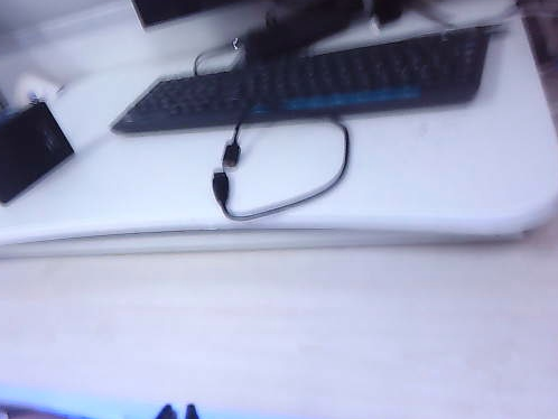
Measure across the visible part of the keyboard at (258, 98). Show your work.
Real size: about 43.5 cm
Opposite edges: (115, 122), (483, 62)
Apparent size = sqrt((483 - 115)^2 + (122 - 62)^2) = 373 px
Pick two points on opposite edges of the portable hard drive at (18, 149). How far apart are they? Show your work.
Real size: about 8.1 cm
Opposite edges: (0, 122), (39, 179)
Apparent size = sqrt((39 - 0)^2 + (179 - 122)^2) = 69 px
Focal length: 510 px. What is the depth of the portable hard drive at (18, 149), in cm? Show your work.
Depth = focal length * real size / apparent size = 510 * 8.1 / 69 = 59.9 cm
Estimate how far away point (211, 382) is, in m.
0.39
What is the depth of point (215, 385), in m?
0.39
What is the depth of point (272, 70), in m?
0.63
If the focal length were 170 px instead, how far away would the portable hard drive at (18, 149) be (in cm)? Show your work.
Depth = focal length * real size / apparent size = 170 * 8.1 / 69 = 20.0 cm
